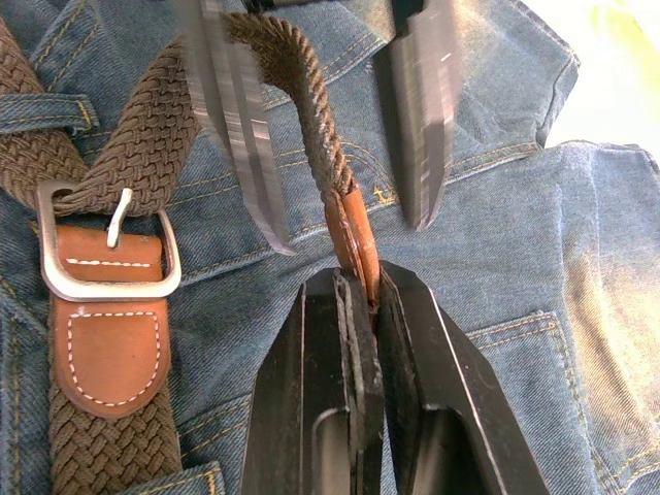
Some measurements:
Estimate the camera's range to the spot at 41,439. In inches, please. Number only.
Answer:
4.2
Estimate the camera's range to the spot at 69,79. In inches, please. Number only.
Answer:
6.2
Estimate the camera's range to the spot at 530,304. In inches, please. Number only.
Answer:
8.9
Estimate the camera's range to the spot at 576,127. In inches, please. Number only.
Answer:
12.8
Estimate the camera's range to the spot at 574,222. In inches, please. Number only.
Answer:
10.5
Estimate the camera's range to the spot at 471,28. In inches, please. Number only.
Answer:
12.4
